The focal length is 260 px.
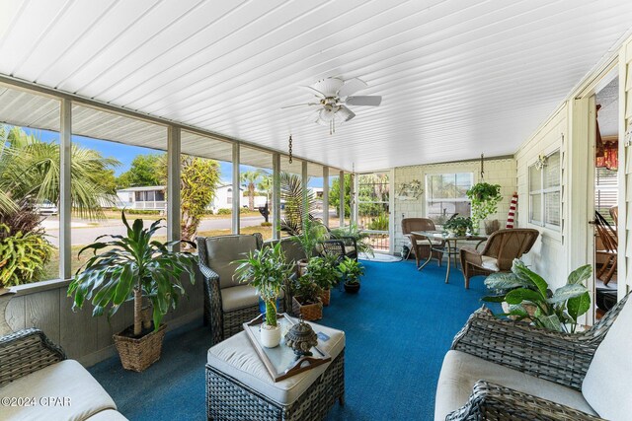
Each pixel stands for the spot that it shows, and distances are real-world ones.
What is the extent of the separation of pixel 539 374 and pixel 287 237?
3.98 m

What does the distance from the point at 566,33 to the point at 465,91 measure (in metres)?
0.79

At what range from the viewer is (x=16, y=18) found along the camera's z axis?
1.36 metres

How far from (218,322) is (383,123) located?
2.80m

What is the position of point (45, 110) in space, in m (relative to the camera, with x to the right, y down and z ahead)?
(-2.43, -0.90, 2.35)

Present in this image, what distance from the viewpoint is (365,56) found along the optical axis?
1716 mm

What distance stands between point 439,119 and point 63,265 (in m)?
3.98

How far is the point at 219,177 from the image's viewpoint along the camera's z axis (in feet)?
12.2

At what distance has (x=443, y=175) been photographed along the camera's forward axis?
19.7 ft

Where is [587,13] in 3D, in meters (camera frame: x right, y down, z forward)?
(1.40, -1.02, 1.36)

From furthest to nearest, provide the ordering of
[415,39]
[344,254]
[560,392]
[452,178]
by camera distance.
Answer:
[452,178] > [344,254] > [415,39] > [560,392]

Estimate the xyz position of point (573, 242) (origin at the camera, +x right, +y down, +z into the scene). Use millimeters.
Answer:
(2443, 300, 2486)

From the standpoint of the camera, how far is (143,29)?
4.73 ft

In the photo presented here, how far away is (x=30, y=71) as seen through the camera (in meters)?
1.86

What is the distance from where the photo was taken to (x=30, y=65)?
1.79 m

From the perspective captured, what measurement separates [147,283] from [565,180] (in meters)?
4.09

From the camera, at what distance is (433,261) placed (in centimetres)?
579

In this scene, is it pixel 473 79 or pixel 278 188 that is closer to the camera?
pixel 473 79

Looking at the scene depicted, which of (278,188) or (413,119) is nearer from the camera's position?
(413,119)

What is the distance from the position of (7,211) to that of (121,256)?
2.91ft

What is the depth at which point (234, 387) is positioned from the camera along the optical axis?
1.43 m

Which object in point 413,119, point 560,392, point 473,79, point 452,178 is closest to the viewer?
point 560,392

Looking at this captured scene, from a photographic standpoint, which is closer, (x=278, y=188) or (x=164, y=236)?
(x=164, y=236)
